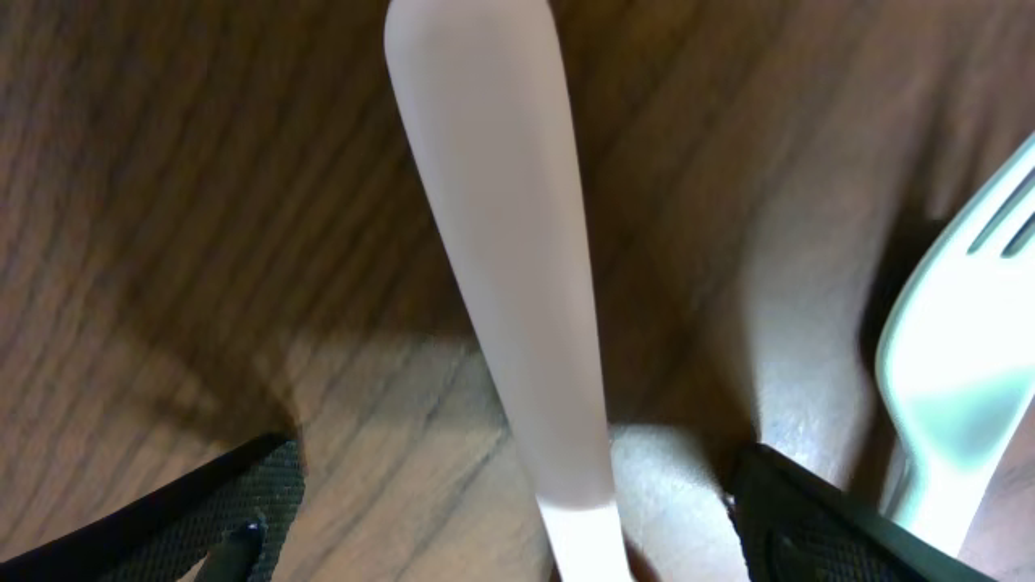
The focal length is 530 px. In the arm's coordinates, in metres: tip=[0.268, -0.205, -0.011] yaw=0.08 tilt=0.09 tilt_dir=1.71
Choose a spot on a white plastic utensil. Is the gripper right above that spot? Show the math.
White plastic utensil: pixel (958, 338)
Spot straight below the gripper: (511, 473)
Error right in the image ~ 0.069 m
Error up in the image ~ 0.031 m
Image right, in the arm's axes = (cos(yaw), sin(yaw)) = (cos(0.08), sin(0.08)) = (0.997, 0.080)
Image up, in the arm's axes = (-sin(yaw), cos(yaw)) = (-0.080, 0.997)
Move = error right * image right + error up * image up = 0.069 * (0.997, 0.080) + 0.031 * (-0.080, 0.997) = (0.066, 0.036) m
Goal = tip + move = (0.268, -0.205) + (0.066, 0.036) = (0.334, -0.169) m
Length of the move = sqrt(0.066**2 + 0.036**2) = 0.075 m
Lined up (within 0.02 m)? 0.075 >= 0.02, so no
